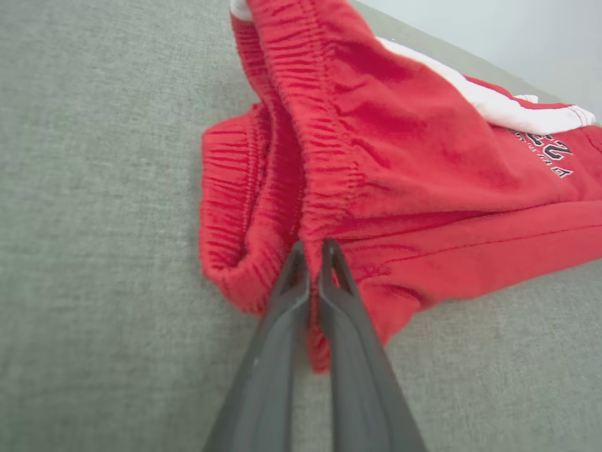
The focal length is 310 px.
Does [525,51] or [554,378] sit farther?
[525,51]

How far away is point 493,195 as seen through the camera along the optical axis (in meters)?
0.133

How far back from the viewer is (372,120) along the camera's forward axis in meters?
0.114

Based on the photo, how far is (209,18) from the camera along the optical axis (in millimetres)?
151

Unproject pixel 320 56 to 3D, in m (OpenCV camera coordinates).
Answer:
(0.006, -0.056, 0.101)

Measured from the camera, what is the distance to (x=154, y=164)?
103mm

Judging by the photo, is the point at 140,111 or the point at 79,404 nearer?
the point at 79,404

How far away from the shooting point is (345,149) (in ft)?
0.326

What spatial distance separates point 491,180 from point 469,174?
0.048 ft

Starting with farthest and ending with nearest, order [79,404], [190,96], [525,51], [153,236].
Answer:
[525,51], [190,96], [153,236], [79,404]

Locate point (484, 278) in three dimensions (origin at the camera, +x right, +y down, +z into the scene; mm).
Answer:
(79, 22, 129)

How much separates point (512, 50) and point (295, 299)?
0.672 meters

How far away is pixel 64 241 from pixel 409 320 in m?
0.112

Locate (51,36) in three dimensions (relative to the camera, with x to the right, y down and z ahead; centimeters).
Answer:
(-9.4, -7.1, 11.2)

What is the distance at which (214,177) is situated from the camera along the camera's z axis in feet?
0.334

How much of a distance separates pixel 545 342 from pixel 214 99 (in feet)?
0.594

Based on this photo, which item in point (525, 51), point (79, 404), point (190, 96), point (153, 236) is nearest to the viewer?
point (79, 404)

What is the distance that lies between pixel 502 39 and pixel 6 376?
69.6cm

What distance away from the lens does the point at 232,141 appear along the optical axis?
0.106 m

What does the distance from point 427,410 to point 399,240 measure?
0.058 metres

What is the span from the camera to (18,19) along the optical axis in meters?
0.111

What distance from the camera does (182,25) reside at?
5.54 inches

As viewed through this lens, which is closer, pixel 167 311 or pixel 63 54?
pixel 167 311
